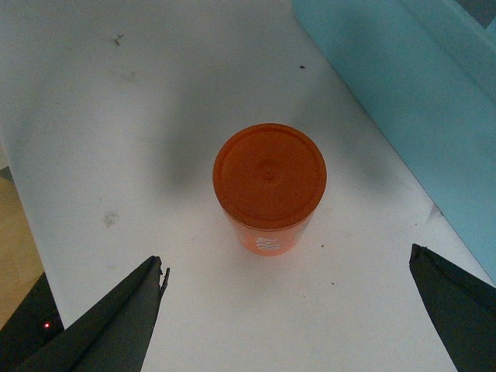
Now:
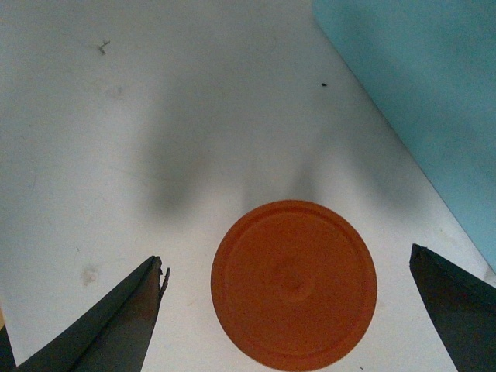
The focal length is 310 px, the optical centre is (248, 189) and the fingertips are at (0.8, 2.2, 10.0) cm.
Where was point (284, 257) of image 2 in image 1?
[262, 160]
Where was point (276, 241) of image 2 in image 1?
[257, 150]
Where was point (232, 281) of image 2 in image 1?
[227, 175]
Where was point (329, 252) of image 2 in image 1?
[295, 156]
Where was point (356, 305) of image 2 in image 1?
[311, 189]
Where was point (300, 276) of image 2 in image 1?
[273, 171]
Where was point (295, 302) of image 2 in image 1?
[270, 187]
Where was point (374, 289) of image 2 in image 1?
[324, 178]
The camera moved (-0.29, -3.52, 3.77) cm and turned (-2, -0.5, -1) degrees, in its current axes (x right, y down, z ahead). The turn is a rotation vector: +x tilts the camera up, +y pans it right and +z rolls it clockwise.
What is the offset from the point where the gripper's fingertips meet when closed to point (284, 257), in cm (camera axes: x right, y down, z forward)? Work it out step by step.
Same point in image 1: (262, 160)
Lens distortion: small
Without the rotation = (262, 160) rotated by (2, 0.5, 1) degrees = (265, 149)
Shift in y = 149 − 257 = -108 px
Pixels from centre = 149 − 189 = -40 px
Depth = (focal length × move down − pixels from centre × move ahead) ÷ shift = (310 × (-3.52) − (-40) × 3.77) ÷ (-108) = (-1091.2 − (-150.8)) ÷ (-108) = -940.4 ÷ (-108) = 8.7 cm
Right of the camera = (x − centre x) × depth ÷ focal length = (284 − 248) × 8.7 ÷ 310 = 1.0 cm
Down from the camera = (y − centre y) × depth ÷ focal length = (257 − 189) × 8.7 ÷ 310 = 1.9 cm
Offset = (right, down, depth) − fingertips = (1.0, 1.9, 8.7) − (0.8, 2.2, 10.0) = (0.2, -0.3, -1.3) cm
Would the fingertips close on that exact spot? yes
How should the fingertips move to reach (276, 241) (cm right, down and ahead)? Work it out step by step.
Same point in image 1: (257, 150)
Lens distortion: small
Without the rotation = (257, 150) rotated by (2, 0.5, 1) degrees = (261, 139)
Shift in y = 139 − 241 = -102 px
Pixels from centre = 139 − 189 = -50 px
Depth = (focal length × move down − pixels from centre × move ahead) ÷ shift = (310 × (-3.52) − (-50) × 3.77) ÷ (-102) = (-1091.2 − (-188.5)) ÷ (-102) = -902.7 ÷ (-102) = 8.8 cm
Right of the camera = (x − centre x) × depth ÷ focal length = (276 − 248) × 8.8 ÷ 310 = 0.8 cm
Down from the camera = (y − centre y) × depth ÷ focal length = (241 − 189) × 8.8 ÷ 310 = 1.5 cm
Offset = (right, down, depth) − fingertips = (0.8, 1.5, 8.8) − (0.8, 2.2, 10.0) = (0.0, -0.7, -1.2) cm
Would the fingertips close on that exact spot? maybe
